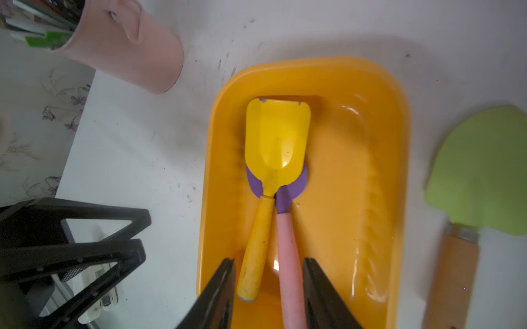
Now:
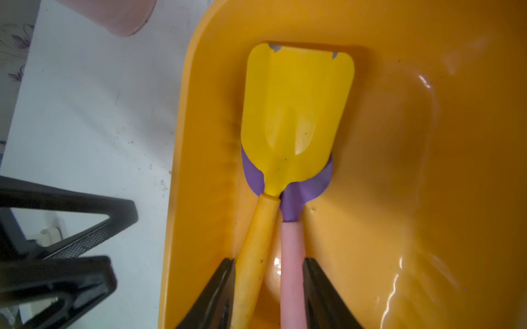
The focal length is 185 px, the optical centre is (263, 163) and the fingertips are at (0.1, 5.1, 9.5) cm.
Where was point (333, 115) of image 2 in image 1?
[301, 139]
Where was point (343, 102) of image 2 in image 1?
[306, 131]
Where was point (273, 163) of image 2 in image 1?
[267, 174]
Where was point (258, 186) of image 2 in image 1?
[258, 190]
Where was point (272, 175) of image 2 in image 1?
[268, 182]
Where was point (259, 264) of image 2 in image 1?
[262, 244]
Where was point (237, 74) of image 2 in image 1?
[240, 118]
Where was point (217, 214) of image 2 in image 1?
[231, 213]
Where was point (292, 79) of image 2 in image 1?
[273, 120]
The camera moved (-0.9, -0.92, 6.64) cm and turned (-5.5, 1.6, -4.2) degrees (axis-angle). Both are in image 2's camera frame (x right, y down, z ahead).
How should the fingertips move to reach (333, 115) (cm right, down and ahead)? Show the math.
Same point in image 1: (301, 139)
Lens distortion: small
Corrected for the turn = (301, 139) rotated by (5.5, -1.6, 4.2) degrees = (299, 124)
Disparity in x = 299 − 333 = -34 px
Pixels from centre = 299 − 263 = 36 px
Depth = (focal length × move right − pixels from centre × move ahead) / disparity = (185 × (-0.9) − 36 × 6.64) / (-34) = (-166.5 − 239.04) / (-34) = -405.54 / (-34) = 11.9 cm
Right of the camera ≈ 4.5 cm
Down from the camera ≈ -2.9 cm
Offset = (right, down, depth) − fingertips = (4.5, -2.9, 11.9) − (0.1, 5.1, 9.5) = (4.4, -8.0, 2.4) cm
Between the fingers? no
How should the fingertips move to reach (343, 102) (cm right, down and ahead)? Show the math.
Same point in image 1: (306, 131)
Lens distortion: small
Corrected for the turn = (306, 131) rotated by (5.5, -1.6, 4.2) degrees = (304, 116)
Disparity in x = 304 − 343 = -39 px
Pixels from centre = 304 − 263 = 41 px
Depth = (focal length × move right − pixels from centre × move ahead) / disparity = (185 × (-0.9) − 41 × 6.64) / (-39) = (-166.5 − 272.24) / (-39) = -438.74 / (-39) = 11.2 cm
Right of the camera ≈ 4.9 cm
Down from the camera ≈ -3.5 cm
Offset = (right, down, depth) − fingertips = (4.9, -3.5, 11.2) − (0.1, 5.1, 9.5) = (4.8, -8.6, 1.7) cm
Between the fingers? no
